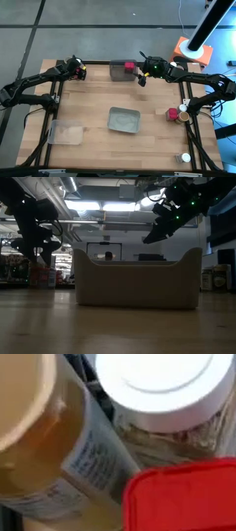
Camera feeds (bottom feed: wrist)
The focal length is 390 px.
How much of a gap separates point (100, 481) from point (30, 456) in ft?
0.142

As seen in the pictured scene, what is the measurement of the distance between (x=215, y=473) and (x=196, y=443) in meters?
0.012

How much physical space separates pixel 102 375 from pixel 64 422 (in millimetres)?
21

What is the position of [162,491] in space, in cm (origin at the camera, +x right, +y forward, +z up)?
(1.6, 13.4, -1.7)

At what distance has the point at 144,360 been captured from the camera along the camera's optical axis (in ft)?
0.417

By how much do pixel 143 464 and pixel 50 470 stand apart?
0.128 feet

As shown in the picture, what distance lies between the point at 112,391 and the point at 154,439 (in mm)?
23

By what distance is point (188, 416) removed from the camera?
0.394 ft

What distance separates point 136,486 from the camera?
0.139 metres

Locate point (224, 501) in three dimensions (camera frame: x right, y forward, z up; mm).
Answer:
(35, 124, -19)

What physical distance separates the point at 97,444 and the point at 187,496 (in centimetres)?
4.6

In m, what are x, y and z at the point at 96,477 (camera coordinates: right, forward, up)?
(-0.008, 0.165, -0.014)

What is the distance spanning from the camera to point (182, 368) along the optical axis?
12.1 centimetres

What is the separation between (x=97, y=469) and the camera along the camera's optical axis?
163 mm

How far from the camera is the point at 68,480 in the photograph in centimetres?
15.3

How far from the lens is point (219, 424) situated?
132 millimetres

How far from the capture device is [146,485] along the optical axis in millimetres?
137

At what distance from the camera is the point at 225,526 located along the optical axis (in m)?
0.120
